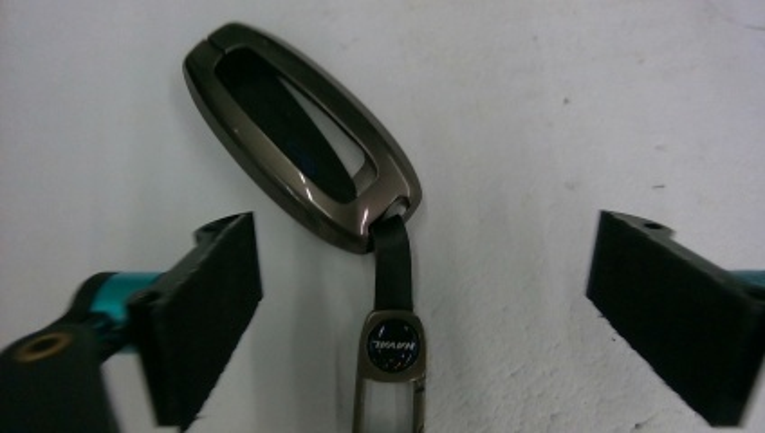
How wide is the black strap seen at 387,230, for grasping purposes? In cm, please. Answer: approximately 1.0 cm
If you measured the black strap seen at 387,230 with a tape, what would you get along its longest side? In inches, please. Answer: approximately 1.1 in
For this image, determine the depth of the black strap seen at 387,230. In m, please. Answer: approximately 0.118 m
